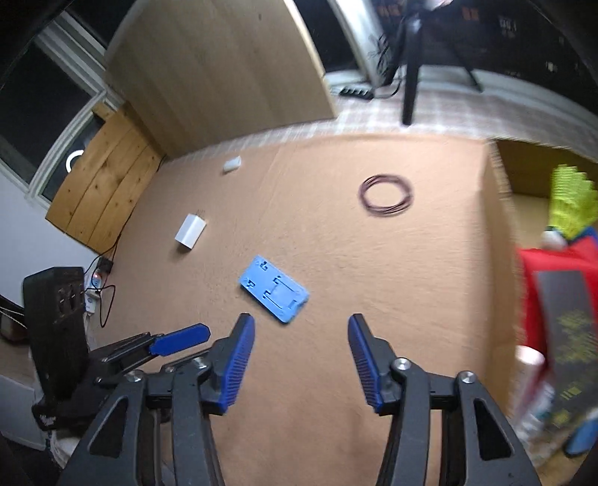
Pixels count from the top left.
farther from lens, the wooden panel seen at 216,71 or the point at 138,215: point at 138,215
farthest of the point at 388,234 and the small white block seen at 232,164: small white block seen at 232,164
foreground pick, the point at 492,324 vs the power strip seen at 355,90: point at 492,324
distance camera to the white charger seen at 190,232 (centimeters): 31.1
